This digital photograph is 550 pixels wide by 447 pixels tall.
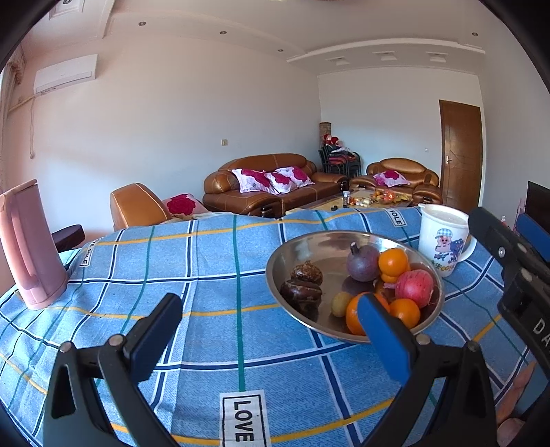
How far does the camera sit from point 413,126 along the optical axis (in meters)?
2.85

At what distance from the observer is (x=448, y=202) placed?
285.6 cm

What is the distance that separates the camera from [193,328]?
0.21 meters

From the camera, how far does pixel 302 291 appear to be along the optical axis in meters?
0.21

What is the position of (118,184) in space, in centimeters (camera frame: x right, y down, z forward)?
(-165.4, -55.7, 183.5)

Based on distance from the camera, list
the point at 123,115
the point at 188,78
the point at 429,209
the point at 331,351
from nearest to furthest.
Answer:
the point at 331,351
the point at 429,209
the point at 123,115
the point at 188,78

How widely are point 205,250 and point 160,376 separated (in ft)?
0.70

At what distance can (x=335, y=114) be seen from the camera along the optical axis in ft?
12.54

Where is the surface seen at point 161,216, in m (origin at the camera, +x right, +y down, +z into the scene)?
(-0.630, -0.108, 1.118)

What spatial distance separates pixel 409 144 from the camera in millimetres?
3022

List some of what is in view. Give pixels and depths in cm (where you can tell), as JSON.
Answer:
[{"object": "small yellowish fruit", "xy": [340, 304], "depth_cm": 20.9}, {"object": "pink kettle", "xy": [28, 248]}]

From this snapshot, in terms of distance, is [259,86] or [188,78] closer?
[188,78]

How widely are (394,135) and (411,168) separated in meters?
0.81

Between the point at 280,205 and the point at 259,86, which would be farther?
the point at 259,86

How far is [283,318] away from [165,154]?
2.52m

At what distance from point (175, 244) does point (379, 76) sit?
4.70 meters

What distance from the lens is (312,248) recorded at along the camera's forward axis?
32.9cm

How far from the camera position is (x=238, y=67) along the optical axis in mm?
2450
